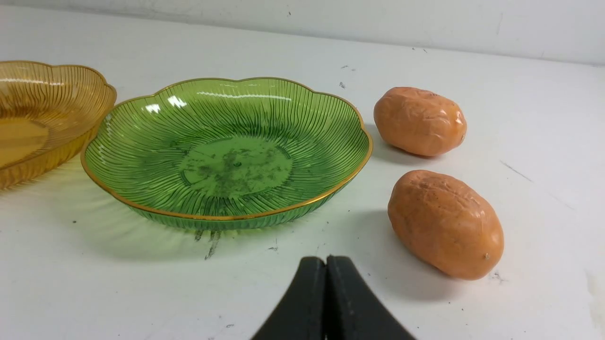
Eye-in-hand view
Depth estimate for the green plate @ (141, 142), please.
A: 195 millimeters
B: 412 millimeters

B

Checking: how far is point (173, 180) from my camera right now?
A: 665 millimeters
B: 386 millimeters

B

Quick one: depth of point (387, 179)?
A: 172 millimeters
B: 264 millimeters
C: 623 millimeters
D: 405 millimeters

D

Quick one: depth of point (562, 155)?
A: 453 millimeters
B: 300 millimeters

A

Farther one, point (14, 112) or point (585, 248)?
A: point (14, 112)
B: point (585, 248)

A

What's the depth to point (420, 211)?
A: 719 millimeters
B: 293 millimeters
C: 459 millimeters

B

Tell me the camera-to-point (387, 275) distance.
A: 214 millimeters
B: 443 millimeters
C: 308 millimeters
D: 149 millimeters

C

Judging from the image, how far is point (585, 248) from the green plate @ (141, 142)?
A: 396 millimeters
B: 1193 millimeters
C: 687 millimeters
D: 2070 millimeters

A

